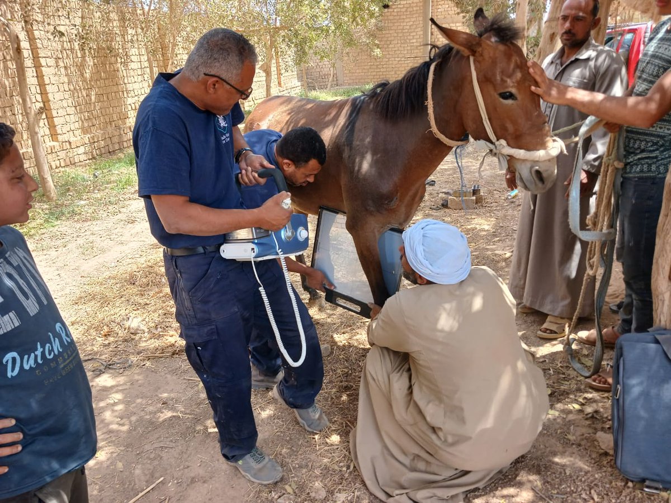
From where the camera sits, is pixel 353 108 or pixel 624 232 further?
pixel 353 108

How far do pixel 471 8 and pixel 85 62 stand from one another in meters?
11.6

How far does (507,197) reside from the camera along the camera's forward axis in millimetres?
6613

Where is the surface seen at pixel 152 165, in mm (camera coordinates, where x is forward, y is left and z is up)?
(1719, 667, 313)

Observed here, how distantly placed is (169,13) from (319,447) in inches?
440

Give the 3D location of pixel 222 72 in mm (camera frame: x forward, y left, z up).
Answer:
(1803, 431, 686)

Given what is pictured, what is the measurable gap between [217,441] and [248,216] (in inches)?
61.0

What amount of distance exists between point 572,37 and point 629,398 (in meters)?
2.27

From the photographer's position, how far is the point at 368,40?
1955cm

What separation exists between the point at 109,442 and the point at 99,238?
13.2ft

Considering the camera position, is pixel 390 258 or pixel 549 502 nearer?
pixel 549 502

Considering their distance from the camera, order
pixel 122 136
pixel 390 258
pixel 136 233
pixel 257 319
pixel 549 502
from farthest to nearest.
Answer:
pixel 122 136 > pixel 136 233 > pixel 390 258 > pixel 257 319 > pixel 549 502

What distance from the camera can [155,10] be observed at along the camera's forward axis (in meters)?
11.5

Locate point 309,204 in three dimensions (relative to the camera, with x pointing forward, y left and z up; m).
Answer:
(3.63, 0.20, 0.36)

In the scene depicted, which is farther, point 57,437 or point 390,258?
point 390,258

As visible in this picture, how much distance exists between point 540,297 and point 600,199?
46.1 inches

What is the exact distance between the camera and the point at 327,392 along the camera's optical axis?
3.09 metres

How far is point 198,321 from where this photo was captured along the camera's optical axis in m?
2.08

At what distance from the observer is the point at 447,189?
7301 millimetres

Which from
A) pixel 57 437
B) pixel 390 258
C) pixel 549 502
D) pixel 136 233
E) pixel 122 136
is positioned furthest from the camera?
pixel 122 136

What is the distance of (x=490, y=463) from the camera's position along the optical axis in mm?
2084

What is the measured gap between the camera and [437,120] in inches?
105

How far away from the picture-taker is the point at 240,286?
7.19ft
